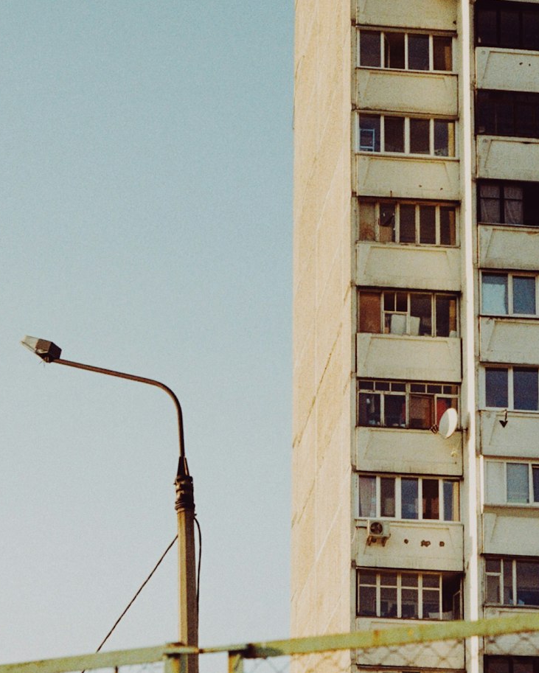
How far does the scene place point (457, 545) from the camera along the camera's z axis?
4566cm

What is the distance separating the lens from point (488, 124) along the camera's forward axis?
47.9 metres

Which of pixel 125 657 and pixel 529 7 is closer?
pixel 125 657

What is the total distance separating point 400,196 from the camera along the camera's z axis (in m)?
48.4

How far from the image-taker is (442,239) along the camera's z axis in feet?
158

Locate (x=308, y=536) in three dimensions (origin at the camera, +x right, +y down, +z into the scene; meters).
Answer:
(1.21, 6.15, 53.09)

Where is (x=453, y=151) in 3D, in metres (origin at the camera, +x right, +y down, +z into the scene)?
(5.24, -5.28, 48.90)

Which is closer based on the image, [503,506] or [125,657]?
[125,657]

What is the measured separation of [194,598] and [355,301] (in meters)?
34.2

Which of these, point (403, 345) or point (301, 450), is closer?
point (403, 345)

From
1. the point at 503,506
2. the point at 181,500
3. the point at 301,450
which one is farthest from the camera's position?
the point at 301,450

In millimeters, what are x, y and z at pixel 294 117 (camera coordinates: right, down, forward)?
(887, -7753, 60666)

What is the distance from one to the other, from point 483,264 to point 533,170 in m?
3.03

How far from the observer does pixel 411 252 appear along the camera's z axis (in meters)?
48.1

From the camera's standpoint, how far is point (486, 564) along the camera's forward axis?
1754 inches

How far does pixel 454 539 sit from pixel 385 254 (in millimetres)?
8174

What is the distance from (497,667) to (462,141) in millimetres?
14814

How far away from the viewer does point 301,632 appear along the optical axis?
5383 centimetres

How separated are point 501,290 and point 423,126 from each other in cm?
565

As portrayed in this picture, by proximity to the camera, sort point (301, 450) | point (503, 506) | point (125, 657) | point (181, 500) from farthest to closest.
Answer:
1. point (301, 450)
2. point (503, 506)
3. point (181, 500)
4. point (125, 657)

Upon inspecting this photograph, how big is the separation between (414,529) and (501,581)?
2.76 meters

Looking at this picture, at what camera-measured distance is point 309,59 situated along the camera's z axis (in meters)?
57.7

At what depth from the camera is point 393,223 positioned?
4847 cm
